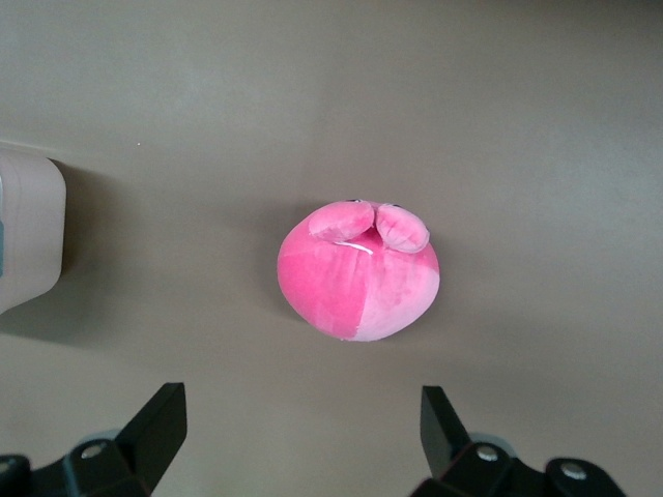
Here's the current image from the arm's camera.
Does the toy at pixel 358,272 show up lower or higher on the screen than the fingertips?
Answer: higher
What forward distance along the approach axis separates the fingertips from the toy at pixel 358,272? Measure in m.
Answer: 0.24
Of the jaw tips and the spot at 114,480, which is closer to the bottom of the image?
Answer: the spot at 114,480
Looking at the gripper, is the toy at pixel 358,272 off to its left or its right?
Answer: right
